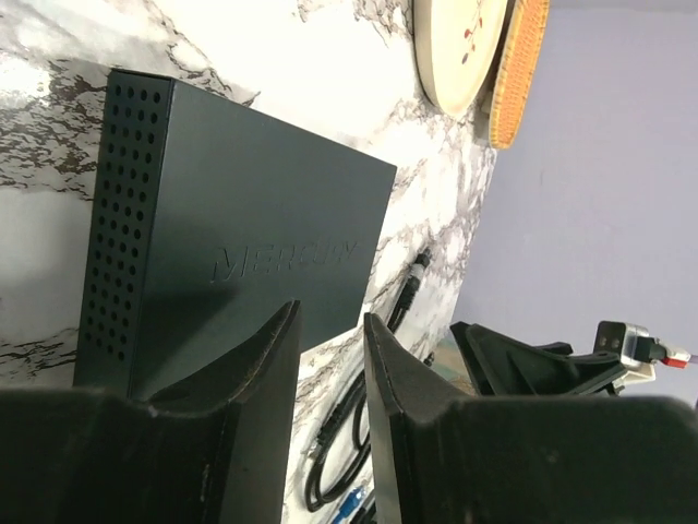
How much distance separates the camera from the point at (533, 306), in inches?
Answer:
28.0
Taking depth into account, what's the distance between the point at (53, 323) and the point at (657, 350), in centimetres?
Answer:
44.4
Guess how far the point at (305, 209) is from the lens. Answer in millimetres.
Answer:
171
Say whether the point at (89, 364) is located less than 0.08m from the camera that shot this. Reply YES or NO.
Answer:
NO.
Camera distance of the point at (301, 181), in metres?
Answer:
0.163
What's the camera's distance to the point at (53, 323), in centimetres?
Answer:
11.9
